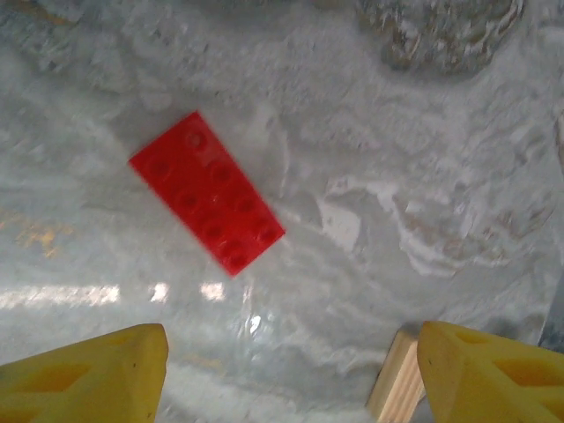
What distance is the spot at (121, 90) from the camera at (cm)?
13.2 centimetres
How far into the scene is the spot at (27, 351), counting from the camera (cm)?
14.1 centimetres
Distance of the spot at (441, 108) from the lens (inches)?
7.6 inches
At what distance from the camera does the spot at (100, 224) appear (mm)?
140 millimetres
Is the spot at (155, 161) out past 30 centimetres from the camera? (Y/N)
N
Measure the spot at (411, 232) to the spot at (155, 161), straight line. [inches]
6.0 inches
